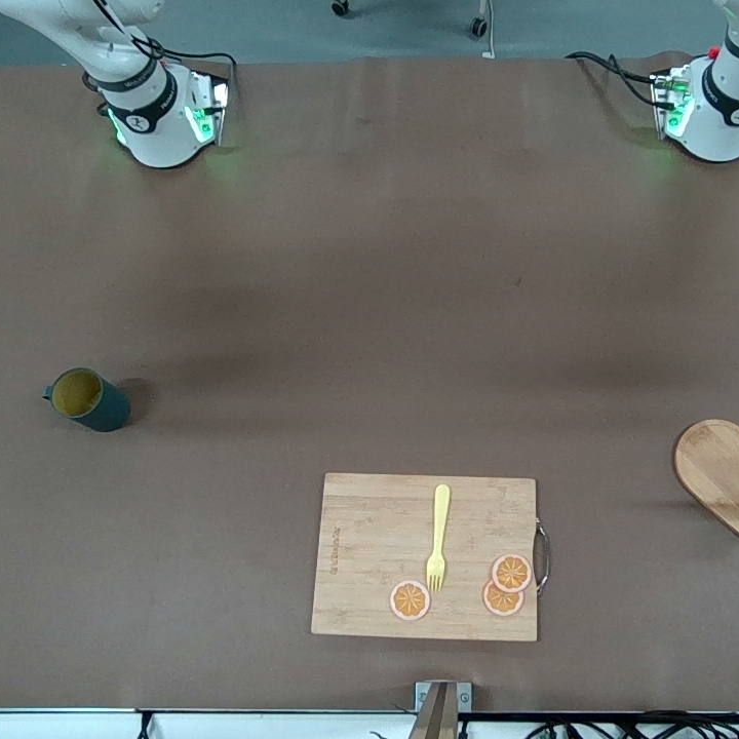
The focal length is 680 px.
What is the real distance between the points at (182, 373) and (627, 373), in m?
0.749
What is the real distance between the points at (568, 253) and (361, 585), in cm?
66.6
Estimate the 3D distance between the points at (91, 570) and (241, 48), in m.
2.045
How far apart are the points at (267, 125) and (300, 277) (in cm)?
34.9
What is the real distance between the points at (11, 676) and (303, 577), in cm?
43.6
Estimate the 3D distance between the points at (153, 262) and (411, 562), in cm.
71.1
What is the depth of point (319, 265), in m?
1.216
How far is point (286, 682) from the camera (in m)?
0.974
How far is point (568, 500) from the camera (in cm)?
106.1
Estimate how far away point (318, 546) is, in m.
1.028
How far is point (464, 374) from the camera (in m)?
1.136
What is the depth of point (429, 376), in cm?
113.4
